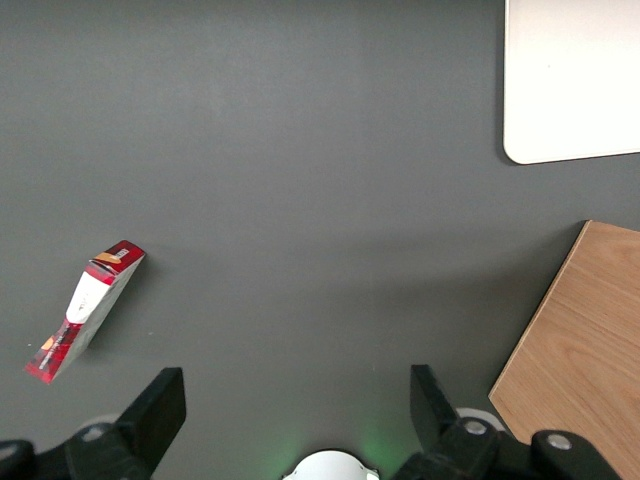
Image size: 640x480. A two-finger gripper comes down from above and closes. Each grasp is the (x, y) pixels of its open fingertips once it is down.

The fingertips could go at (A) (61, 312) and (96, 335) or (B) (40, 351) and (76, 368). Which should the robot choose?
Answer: A

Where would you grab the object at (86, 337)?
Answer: [[62, 312], [98, 332]]

